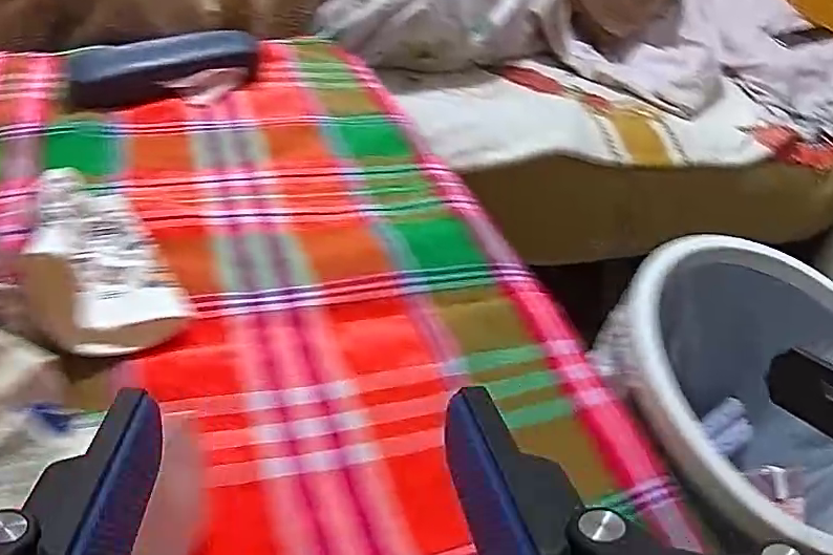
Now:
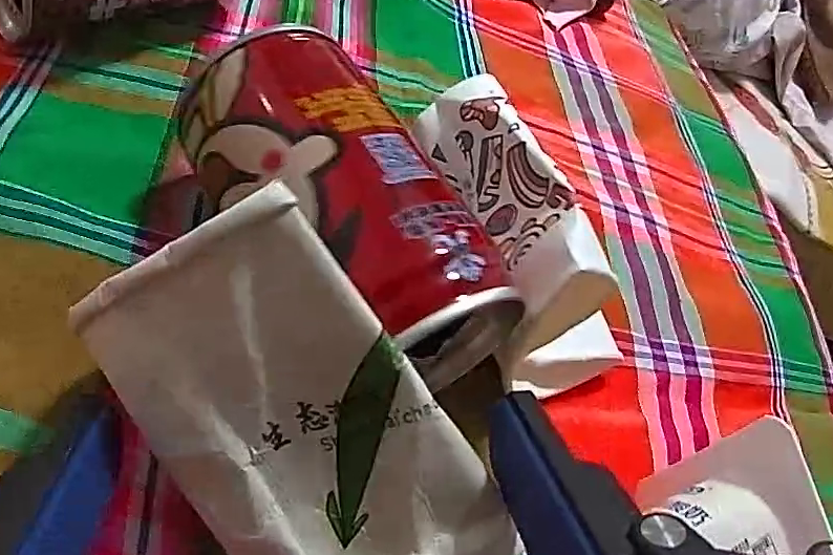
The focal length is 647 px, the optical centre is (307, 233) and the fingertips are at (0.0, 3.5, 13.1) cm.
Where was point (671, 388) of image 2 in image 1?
[269, 321]
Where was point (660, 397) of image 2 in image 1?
[254, 330]
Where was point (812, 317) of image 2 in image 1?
[483, 230]
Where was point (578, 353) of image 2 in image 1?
[141, 317]
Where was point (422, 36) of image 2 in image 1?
[76, 158]
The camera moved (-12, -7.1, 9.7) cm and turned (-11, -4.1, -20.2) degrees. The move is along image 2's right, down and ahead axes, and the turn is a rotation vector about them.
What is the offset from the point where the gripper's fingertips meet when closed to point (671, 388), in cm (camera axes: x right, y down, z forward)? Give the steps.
Match in image 1: (269, 321)
Lens distortion: too large to triangulate
Depth by eye: about 18.5 cm
Right of the camera: about 12.0 cm
Down from the camera: about 5.1 cm
Offset = (right, down, depth) - fingertips = (12.0, 5.1, 18.5) - (0.0, 3.5, 13.1) = (12.0, 1.6, 5.4) cm
Between the fingers? no
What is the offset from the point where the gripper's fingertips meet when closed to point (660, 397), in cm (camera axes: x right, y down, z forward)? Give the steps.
Match in image 1: (254, 330)
Lens distortion: too large to triangulate
Depth by eye: about 18.2 cm
Right of the camera: about 11.4 cm
Down from the camera: about 5.3 cm
Offset = (right, down, depth) - fingertips = (11.4, 5.3, 18.2) - (0.0, 3.5, 13.1) = (11.4, 1.8, 5.1) cm
Between the fingers? no
